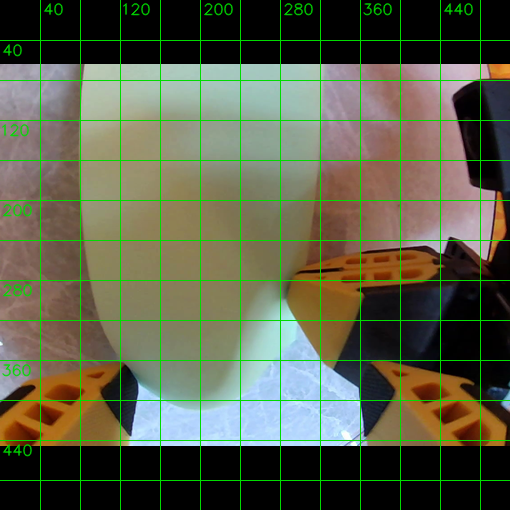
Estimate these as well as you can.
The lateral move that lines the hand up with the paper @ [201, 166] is 6 millimeters left.
